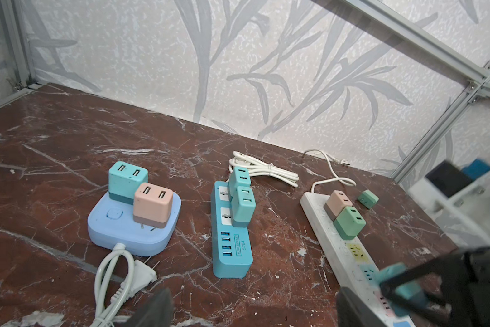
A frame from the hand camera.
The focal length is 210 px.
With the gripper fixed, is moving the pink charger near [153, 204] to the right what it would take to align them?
yes
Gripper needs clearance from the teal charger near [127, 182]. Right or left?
right
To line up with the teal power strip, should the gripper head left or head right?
left
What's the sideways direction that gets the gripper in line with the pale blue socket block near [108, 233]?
left
